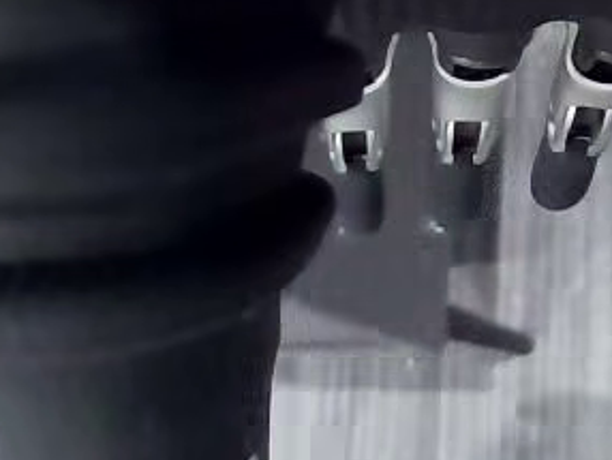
The surface at (593, 225) — depth? [cm] Digits only.
64.3
closest to cam between the surface at (369, 3) and the surface at (480, 454)?
surface at (369, 3)
How far away from the viewer does the surface at (48, 379) sit? [cm] Digits only.
5.4
